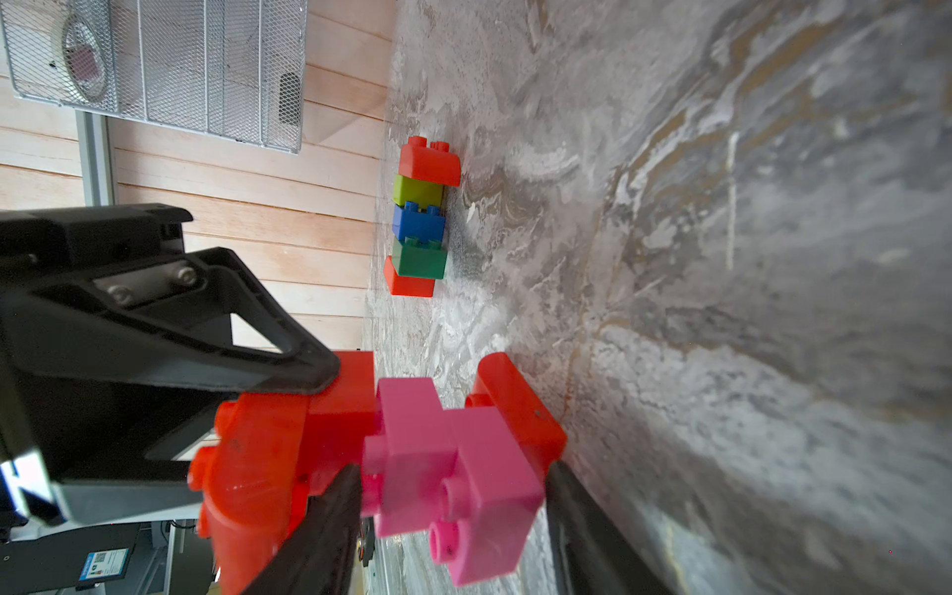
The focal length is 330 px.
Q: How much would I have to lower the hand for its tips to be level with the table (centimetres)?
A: 3.7 cm
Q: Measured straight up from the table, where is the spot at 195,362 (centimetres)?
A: 10.9 cm
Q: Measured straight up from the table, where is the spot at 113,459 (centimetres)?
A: 13.3 cm
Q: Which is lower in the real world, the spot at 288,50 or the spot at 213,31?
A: the spot at 288,50
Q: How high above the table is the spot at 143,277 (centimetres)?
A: 13.1 cm
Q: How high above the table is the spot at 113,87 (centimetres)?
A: 35.4 cm
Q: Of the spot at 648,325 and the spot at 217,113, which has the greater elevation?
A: the spot at 217,113
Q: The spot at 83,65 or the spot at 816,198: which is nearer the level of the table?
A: the spot at 816,198
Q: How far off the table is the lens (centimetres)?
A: 7.5 cm
